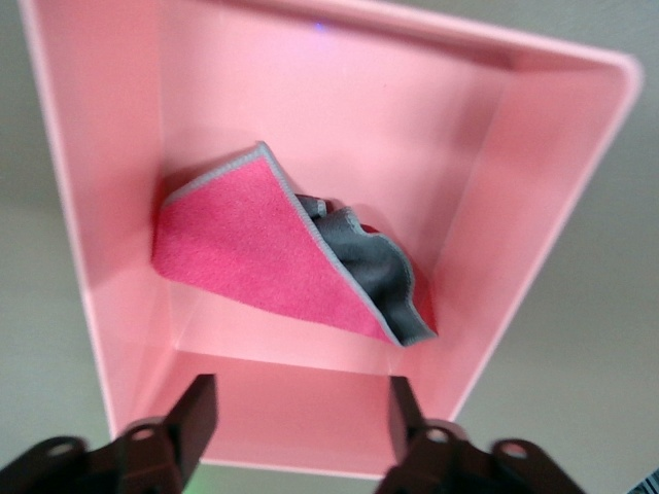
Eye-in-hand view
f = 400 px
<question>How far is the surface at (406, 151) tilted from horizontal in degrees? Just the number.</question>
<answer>0</answer>
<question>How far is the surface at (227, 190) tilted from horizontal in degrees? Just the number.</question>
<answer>21</answer>
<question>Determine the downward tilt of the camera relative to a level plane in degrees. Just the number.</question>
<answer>58</answer>
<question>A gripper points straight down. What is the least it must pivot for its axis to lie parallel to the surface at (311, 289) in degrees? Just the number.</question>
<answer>88</answer>
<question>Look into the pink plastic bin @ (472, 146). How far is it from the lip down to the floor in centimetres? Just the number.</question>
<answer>9.8</answer>
